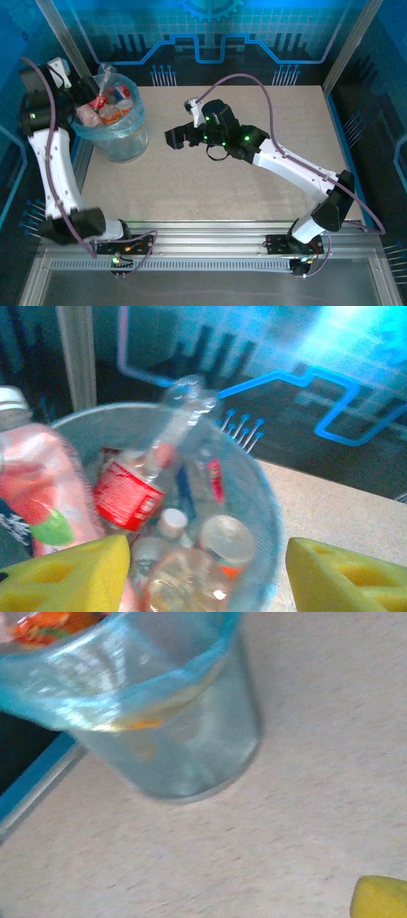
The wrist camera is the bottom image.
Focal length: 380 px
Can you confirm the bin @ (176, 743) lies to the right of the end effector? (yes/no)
yes
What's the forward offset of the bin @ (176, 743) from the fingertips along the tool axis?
approx. 28.9 cm
